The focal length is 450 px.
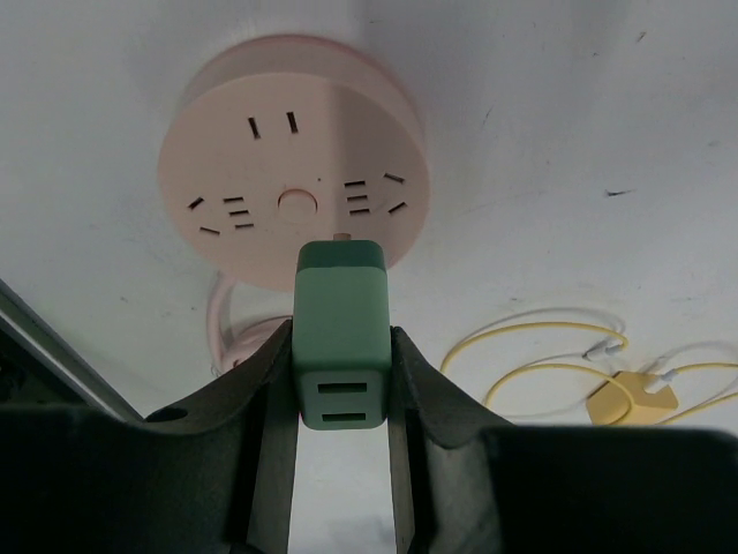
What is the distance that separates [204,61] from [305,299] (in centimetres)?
9.7

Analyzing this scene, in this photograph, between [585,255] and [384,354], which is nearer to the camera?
[384,354]

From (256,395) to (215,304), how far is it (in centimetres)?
17.4

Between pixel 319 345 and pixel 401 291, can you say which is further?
pixel 401 291

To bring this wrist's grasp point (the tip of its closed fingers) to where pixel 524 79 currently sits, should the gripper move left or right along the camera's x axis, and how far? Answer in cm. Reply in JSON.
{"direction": "right", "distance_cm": 6.4}

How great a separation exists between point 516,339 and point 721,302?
0.122 m

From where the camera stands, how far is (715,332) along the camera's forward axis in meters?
0.290

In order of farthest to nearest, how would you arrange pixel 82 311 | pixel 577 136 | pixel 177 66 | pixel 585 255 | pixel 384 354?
pixel 82 311 > pixel 585 255 > pixel 577 136 > pixel 177 66 > pixel 384 354

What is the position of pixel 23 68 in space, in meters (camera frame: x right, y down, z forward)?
(-0.121, -0.074, 0.158)

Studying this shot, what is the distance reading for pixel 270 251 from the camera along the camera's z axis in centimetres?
18.6

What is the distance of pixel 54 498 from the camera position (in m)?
0.034

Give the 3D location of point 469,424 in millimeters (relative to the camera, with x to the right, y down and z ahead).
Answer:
(17, 23, 73)

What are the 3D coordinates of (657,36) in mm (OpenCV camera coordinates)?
(102, -85, 156)

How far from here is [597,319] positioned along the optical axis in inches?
10.83

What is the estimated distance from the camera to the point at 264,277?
7.81 inches

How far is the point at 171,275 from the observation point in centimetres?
23.6

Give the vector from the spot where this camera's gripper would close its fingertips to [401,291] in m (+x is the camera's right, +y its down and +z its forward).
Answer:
(0.025, -0.011, 0.101)

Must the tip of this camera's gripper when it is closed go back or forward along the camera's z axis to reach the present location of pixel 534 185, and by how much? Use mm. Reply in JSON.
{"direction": "forward", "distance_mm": 52}

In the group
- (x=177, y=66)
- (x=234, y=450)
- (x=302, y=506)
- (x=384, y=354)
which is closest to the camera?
(x=234, y=450)

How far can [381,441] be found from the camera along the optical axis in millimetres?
395

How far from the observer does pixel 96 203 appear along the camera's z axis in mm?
201

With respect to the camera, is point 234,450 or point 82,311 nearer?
point 234,450

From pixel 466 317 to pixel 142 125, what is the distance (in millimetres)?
194

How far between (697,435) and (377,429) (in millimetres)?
364

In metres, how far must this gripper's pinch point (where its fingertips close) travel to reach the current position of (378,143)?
0.065

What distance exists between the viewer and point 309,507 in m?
0.523

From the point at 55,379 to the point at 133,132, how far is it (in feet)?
0.683
